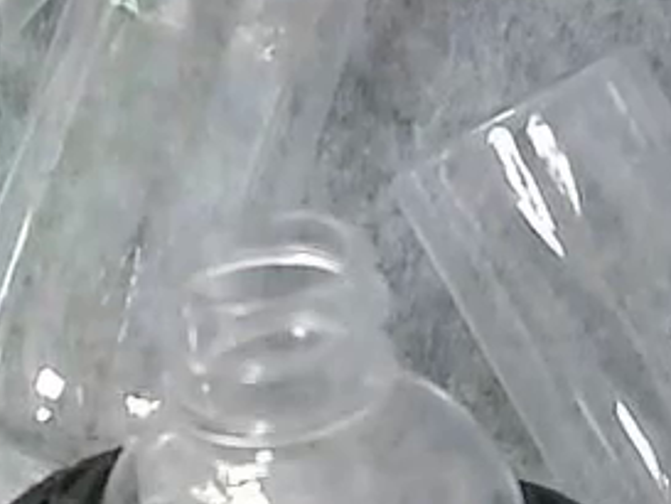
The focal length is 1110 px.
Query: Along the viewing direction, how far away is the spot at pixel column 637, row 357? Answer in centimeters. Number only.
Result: 19.7
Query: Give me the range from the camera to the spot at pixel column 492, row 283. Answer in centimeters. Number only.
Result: 19.6
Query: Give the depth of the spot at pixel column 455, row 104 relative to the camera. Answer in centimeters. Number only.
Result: 19.9
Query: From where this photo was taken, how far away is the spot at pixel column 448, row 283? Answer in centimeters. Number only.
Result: 19.5
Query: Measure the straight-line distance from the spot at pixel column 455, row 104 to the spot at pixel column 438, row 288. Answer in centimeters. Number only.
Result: 3.3
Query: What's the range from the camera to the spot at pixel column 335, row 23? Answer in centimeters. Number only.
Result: 18.9
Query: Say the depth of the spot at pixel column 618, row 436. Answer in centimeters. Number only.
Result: 19.6
